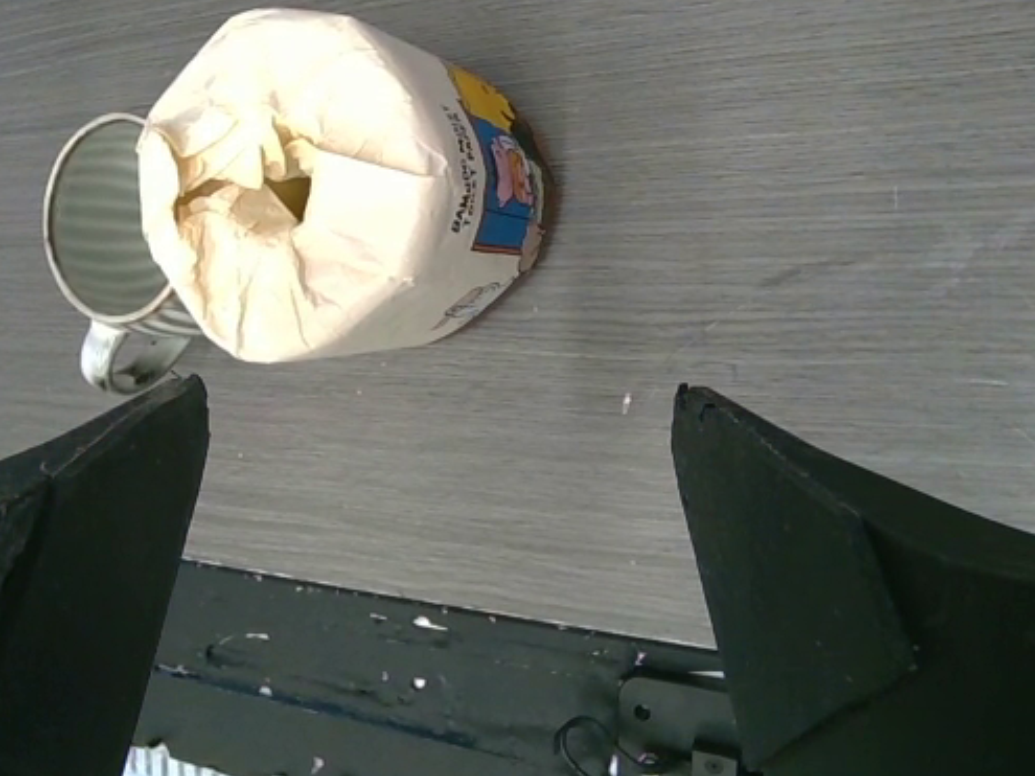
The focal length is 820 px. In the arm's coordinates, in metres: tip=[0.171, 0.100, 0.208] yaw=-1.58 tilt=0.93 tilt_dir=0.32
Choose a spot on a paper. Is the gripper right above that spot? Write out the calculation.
Paper: pixel (346, 193)
Where the gripper would land: (635, 344)
Offset right in the picture ~ -0.063 m
Offset up in the picture ~ 0.048 m
Picture right, in the arm's axes = (cos(yaw), sin(yaw)) = (cos(-1.58), sin(-1.58)) = (-0.009, -1.000)
Picture up, in the arm's axes = (-sin(yaw), cos(yaw)) = (1.000, -0.009)
Move = offset right * picture right + offset up * picture up = -0.063 * (-0.009, -1.000) + 0.048 * (1.000, -0.009) = (0.049, 0.063) m
Target = tip + move = (0.171, 0.100) + (0.049, 0.063) = (0.220, 0.163) m
Length of the move = sqrt(0.049**2 + 0.063**2) = 0.080 m
Lined up (within 0.02 m)? 0.080 >= 0.02, so no
